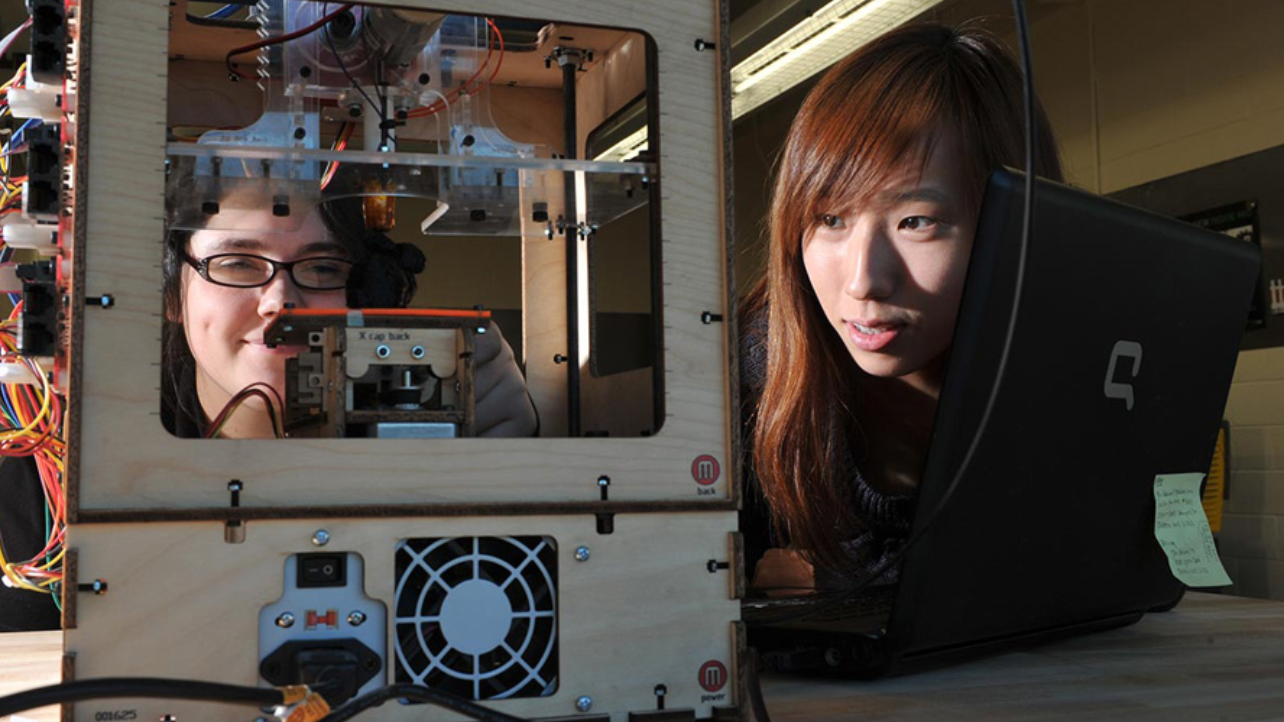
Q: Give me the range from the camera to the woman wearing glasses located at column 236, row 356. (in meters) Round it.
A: That's 1.24 meters.
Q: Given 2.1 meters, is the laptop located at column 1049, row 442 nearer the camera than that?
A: Yes.
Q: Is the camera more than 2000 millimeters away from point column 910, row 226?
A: No.
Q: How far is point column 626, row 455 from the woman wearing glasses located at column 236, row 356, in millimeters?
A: My estimate is 508 millimeters.
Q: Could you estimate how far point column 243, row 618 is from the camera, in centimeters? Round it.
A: I'd say 76 centimeters.
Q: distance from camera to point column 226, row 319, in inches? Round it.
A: Approximately 49 inches.
